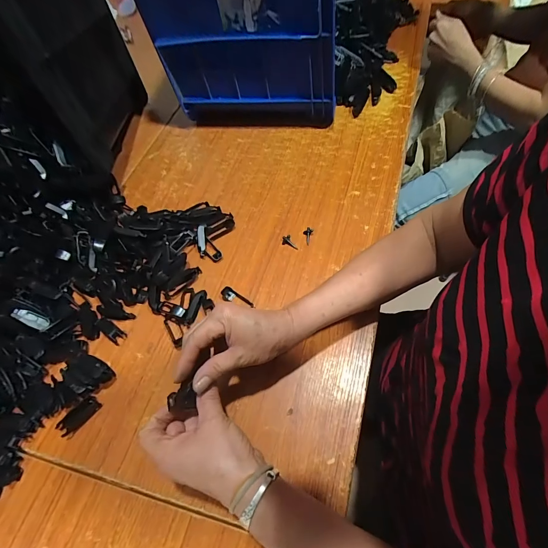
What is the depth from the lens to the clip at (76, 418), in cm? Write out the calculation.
Edges: (60, 432), (96, 397)
Physical span parallel to the image plane ≈ 6.2 cm
Apparent span = √((96 - 60)² + (432 - 397)²) = 50 px
Focal length ≈ 300 px
Distance from the camera = focal length × physical span / apparent span = 300 × 6.2 / 50 = 37.2 cm
